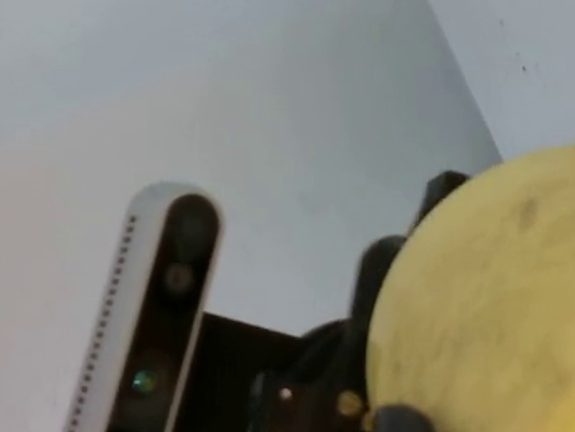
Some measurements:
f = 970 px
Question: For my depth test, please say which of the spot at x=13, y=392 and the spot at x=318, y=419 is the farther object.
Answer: The spot at x=13, y=392

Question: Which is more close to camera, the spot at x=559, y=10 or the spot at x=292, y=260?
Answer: The spot at x=559, y=10

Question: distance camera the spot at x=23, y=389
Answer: 44.4 in

